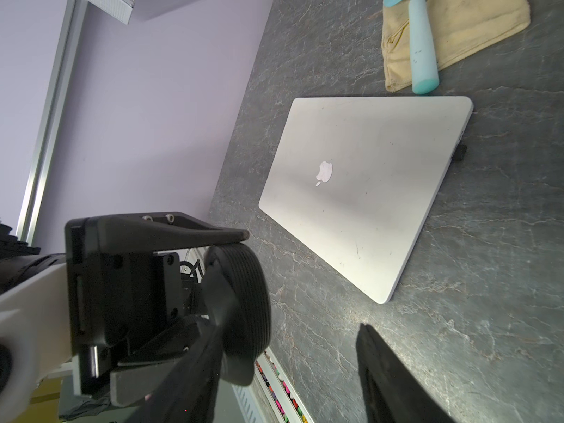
Operator: What's the depth of the spot at pixel <51, 68> in this frame?
Robot: 49.4cm
Operator: Out of the spot at pixel <381, 341> and the spot at pixel <157, 60>, which is closer in?
Robot: the spot at pixel <381, 341>
Operator: Report the depth value at the spot at pixel <411, 404>.
Robot: 6.2cm
Operator: How far away does the spot at pixel <6, 404> sit from the point where this was shot?
Robot: 9.1cm
Operator: The spot at pixel <136, 127> and the spot at pixel <75, 340>: which one is nearer to the camera?
Robot: the spot at pixel <75, 340>
Operator: Let me check the distance from the spot at pixel <157, 60> to the spot at pixel <6, 404>.
Robot: 67.5cm
Operator: Straight-line distance, the spot at pixel <51, 68> to the spot at pixel <75, 340>?
Robot: 61.7cm
